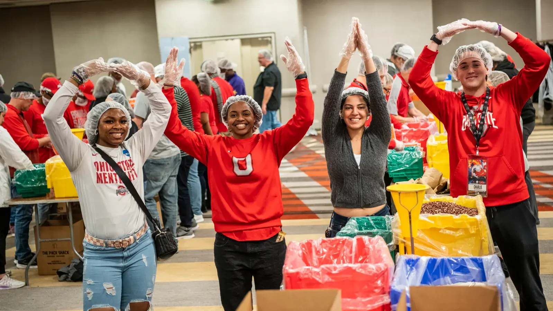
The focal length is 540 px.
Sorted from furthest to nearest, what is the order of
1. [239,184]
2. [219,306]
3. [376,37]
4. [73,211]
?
[376,37], [73,211], [219,306], [239,184]

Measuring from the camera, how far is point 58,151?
265cm

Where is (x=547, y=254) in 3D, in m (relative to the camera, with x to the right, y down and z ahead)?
(2.31, 0.84, 4.58)

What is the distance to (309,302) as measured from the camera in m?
1.58

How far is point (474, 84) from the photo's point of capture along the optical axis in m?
2.86

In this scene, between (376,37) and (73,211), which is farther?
(376,37)

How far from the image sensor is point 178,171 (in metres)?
5.75

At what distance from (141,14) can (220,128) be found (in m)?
7.80

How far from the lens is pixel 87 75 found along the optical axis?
2.70 meters

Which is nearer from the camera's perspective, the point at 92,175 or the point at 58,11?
the point at 92,175

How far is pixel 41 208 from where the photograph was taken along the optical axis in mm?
5531

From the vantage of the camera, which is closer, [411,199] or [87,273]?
[411,199]

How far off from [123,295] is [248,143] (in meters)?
1.02

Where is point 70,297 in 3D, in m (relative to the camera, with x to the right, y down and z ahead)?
(-1.68, 1.16, 4.38)

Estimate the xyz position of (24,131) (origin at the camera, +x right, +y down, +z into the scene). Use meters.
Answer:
(-2.41, -0.23, 5.14)

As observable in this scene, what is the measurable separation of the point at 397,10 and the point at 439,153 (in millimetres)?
9599

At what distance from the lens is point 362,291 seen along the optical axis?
170 cm

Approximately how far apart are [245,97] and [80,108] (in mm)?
3321

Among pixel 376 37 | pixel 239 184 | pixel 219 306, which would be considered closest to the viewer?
pixel 239 184

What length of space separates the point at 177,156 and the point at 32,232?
96.5 inches

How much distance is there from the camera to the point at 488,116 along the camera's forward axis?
2.77 meters

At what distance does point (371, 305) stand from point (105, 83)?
13.8ft

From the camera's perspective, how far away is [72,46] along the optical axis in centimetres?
1384
